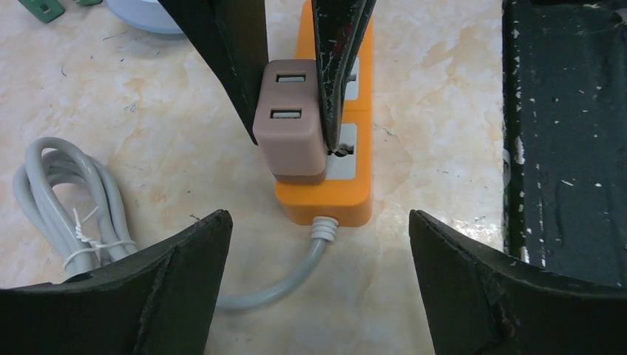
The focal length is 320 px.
how far till the fingertips are even with the orange socket strip 0.010 metres
How far do the fingertips need to slide left or right to match up with the orange socket strip? 0.009 metres right
